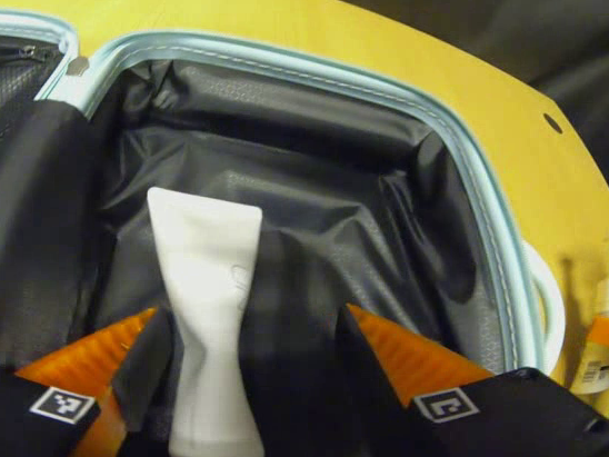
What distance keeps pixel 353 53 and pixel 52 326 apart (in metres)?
0.41

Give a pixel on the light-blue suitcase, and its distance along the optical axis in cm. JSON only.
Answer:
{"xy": [321, 80], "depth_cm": 19.3}

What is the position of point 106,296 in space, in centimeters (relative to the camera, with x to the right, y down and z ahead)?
(-9.2, 4.0, 14.8)

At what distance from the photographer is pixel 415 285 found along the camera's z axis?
21.4 cm

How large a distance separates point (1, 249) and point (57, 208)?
0.03 meters

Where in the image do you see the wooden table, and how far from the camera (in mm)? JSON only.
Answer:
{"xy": [255, 15], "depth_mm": 341}

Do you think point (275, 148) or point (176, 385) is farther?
point (275, 148)

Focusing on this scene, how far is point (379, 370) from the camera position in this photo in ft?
0.34

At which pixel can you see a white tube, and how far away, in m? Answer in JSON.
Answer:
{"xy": [205, 320], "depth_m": 0.146}

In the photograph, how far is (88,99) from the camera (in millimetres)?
125

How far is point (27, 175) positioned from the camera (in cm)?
9.6

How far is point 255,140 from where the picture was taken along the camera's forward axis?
0.705 feet

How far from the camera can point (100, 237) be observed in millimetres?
154

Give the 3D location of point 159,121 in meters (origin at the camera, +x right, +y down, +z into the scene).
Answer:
(-0.087, -0.072, 0.192)

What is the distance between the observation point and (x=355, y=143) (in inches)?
8.80

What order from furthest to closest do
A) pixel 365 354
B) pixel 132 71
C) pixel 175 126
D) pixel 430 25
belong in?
pixel 430 25
pixel 175 126
pixel 132 71
pixel 365 354

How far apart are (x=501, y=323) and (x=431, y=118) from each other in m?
0.15

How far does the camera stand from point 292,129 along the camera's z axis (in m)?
0.21

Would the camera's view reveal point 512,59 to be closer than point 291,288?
No

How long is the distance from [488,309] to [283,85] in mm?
185
